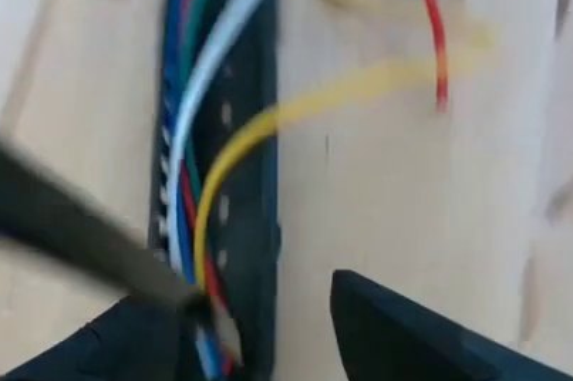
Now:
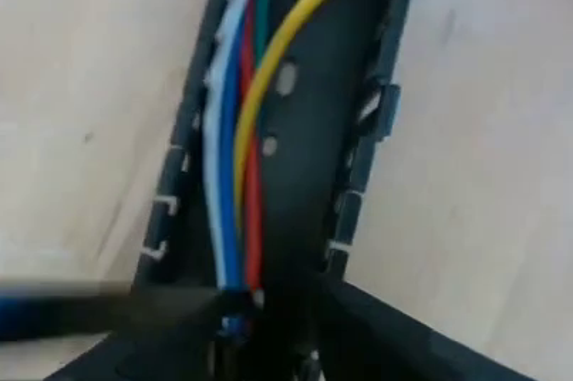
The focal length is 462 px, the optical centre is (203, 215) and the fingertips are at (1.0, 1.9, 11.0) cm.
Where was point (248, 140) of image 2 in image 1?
[203, 257]
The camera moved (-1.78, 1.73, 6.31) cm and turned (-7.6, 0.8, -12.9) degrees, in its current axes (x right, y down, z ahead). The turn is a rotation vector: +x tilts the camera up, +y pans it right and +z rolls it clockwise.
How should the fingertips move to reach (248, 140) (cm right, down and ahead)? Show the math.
Same point in image 1: (203, 257)
Lens distortion: small
Corrected for the turn = (203, 257) rotated by (7.6, -0.8, 12.9) degrees = (194, 194)
Disparity in x = 194 - 248 = -54 px
Pixels from centre = 194 - 203 = -9 px
Depth = (focal length × move right - pixels from centre × move ahead) / disparity = (462 × (-1.78) - (-9) × 6.31) / (-54) = (-822.36 - (-56.79)) / (-54) = -765.57 / (-54) = 14.2 cm
Right of the camera = (x - centre x) × depth / focal length = (248 - 203) × 14.2 / 462 = 1.4 cm
Down from the camera = (y - centre y) × depth / focal length = (140 - 215) × 14.2 / 462 = -2.3 cm
From the fingertips = (right, down, depth) - fingertips = (1.4, -2.3, 14.2) - (1.0, 1.9, 11.0) = (0.4, -4.2, 3.2) cm
Between the fingers? no
